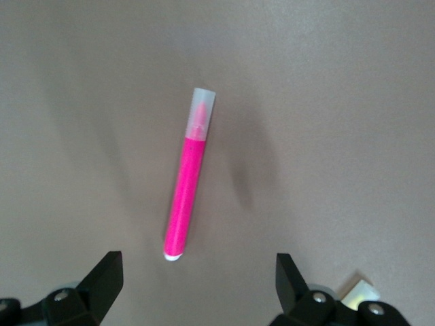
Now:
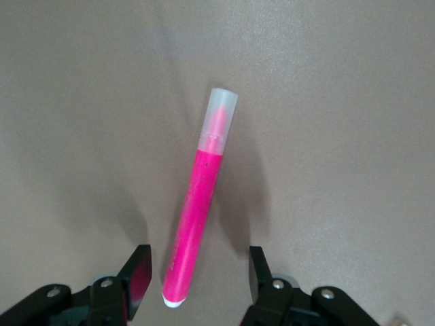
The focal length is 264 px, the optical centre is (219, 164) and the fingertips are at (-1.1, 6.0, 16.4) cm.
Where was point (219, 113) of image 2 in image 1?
[200, 107]
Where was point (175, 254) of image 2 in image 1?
[171, 219]
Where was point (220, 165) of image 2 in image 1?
[203, 148]
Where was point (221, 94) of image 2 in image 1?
[201, 93]
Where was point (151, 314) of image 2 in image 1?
[153, 269]
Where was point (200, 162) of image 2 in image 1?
[187, 147]
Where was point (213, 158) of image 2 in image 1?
[197, 143]
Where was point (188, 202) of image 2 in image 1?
[179, 178]
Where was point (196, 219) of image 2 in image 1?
[186, 192]
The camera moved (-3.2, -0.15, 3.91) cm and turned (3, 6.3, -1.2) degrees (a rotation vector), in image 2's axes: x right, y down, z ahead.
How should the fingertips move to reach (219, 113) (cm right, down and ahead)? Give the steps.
Same point in image 1: (200, 107)
Lens distortion: small
Corrected for the turn = (200, 107) rotated by (-3, -6.3, 1.2) degrees = (172, 120)
Shift in x = 172 - 219 = -47 px
Pixels from centre = 172 - 219 = -47 px
Depth = (focal length · move right - pixels from centre · move ahead) / shift = (264 · (-3.2) - (-47) · 3.91) / (-47) = (-844.8 - (-183.77)) / (-47) = -661.03 / (-47) = 14.1 cm
Right of the camera = (x - centre x) · depth / focal length = (219 - 219) · 14.1 / 264 = 0.0 cm
Down from the camera = (y - centre y) · depth / focal length = (113 - 164) · 14.1 / 264 = -2.7 cm
From the fingertips = (right, down, depth) - fingertips = (0.0, -2.7, 14.1) - (-1.1, 6.0, 16.4) = (1.1, -8.7, -2.3) cm
Between the fingers? no
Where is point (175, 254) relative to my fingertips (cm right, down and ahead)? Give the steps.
Same point in image 1: (171, 219)
Lens distortion: small
Corrected for the turn = (171, 219) rotated by (-3, -6.3, 1.2) degrees = (138, 234)
Shift in x = 138 - 175 = -37 px
Pixels from centre = 138 - 219 = -81 px
Depth = (focal length · move right - pixels from centre · move ahead) / shift = (264 · (-3.2) - (-81) · 3.91) / (-37) = (-844.8 - (-316.71)) / (-37) = -528.09 / (-37) = 14.3 cm
Right of the camera = (x - centre x) · depth / focal length = (175 - 219) · 14.3 / 264 = -2.4 cm
Down from the camera = (y - centre y) · depth / focal length = (254 - 164) · 14.3 / 264 = 4.9 cm
From the fingertips = (right, down, depth) - fingertips = (-2.4, 4.9, 14.3) - (-1.1, 6.0, 16.4) = (-1.3, -1.1, -2.1) cm
Between the fingers? maybe
